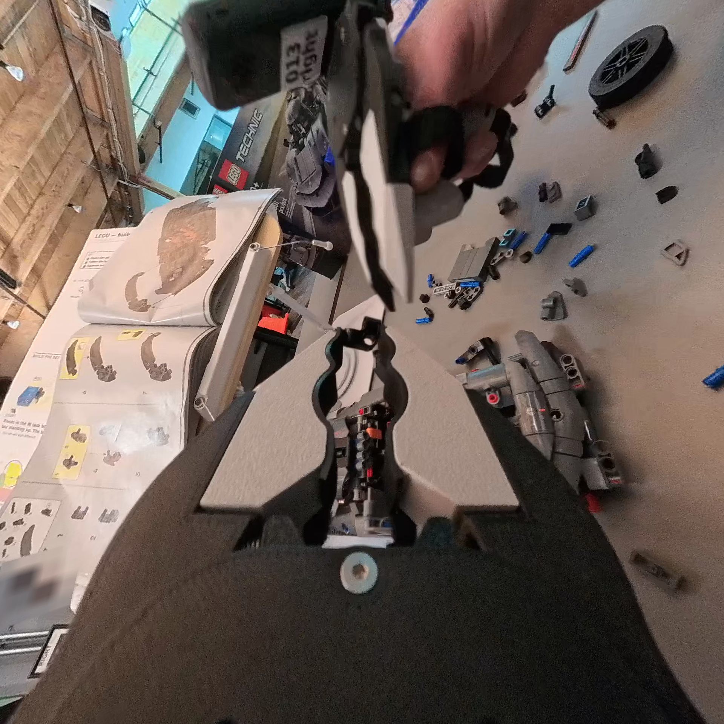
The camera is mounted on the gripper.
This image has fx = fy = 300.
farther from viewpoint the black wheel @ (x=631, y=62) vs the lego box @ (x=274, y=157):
lego box
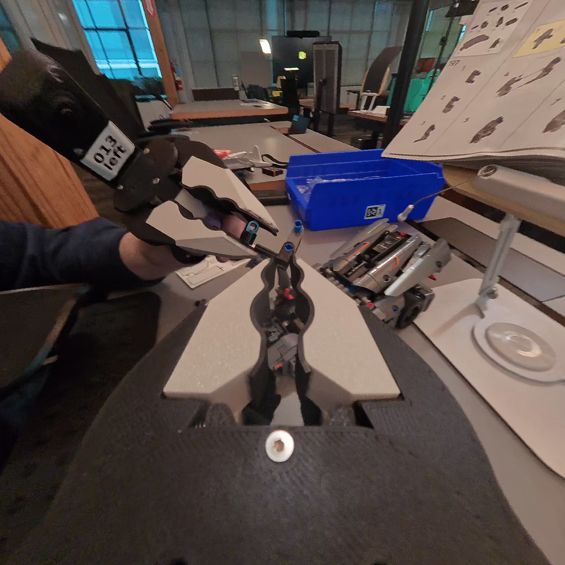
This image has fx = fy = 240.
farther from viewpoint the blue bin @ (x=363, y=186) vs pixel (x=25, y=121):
blue bin @ (x=363, y=186)
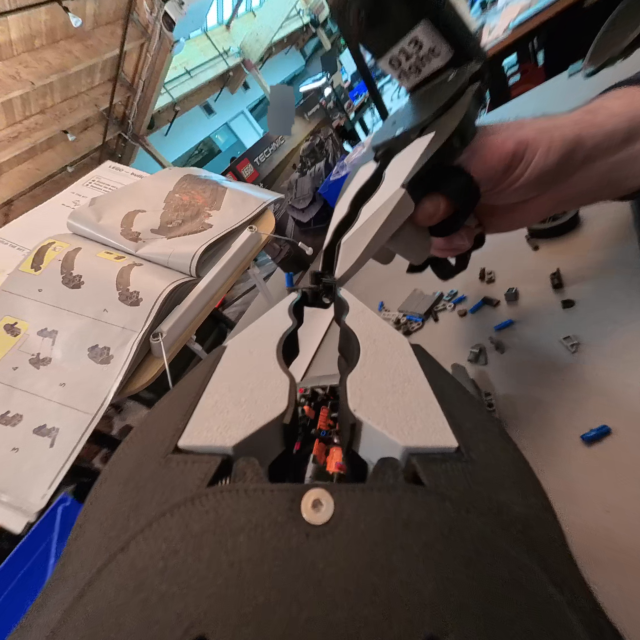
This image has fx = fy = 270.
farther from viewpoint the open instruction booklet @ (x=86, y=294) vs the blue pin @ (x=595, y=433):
open instruction booklet
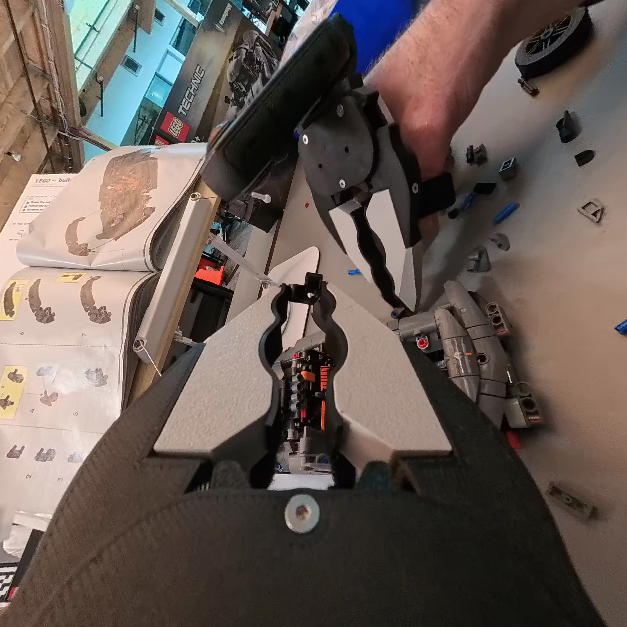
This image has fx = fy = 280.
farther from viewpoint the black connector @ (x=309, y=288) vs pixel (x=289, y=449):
pixel (x=289, y=449)
